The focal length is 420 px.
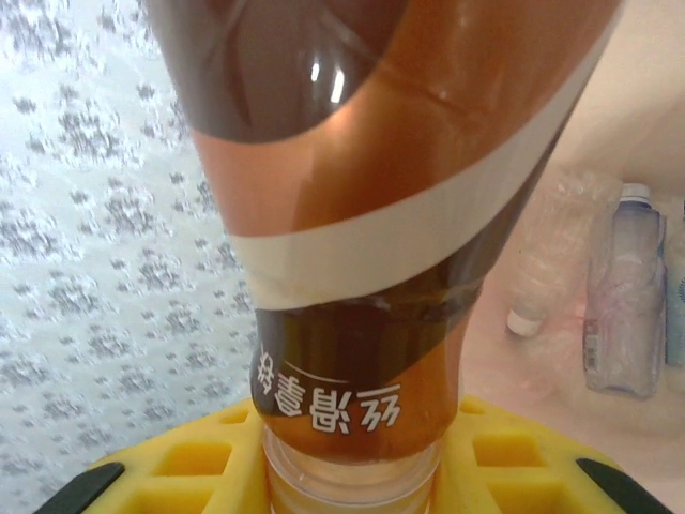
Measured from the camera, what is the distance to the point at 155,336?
528 millimetres

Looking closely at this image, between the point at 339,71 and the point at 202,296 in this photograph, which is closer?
the point at 339,71

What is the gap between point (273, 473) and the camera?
7.1cm

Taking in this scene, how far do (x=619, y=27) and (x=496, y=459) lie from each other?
278 mm

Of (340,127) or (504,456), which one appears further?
(504,456)

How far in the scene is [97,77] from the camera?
0.331 m

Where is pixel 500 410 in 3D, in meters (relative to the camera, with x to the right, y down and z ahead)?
(0.030, 0.029, 0.079)

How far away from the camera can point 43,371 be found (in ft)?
1.564

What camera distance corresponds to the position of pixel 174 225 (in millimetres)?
446

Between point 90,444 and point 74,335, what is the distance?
0.226 meters

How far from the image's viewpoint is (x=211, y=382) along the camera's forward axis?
0.637m

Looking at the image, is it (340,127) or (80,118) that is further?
(80,118)

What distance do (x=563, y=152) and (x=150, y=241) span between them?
1.338ft

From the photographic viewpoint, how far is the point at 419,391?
2.41 inches

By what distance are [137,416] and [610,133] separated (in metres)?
0.665

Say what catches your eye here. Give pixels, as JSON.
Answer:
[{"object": "clear bottle", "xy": [623, 289]}]

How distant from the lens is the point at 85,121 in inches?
13.61

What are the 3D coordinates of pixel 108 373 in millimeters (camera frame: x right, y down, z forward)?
(-299, 147, 527)
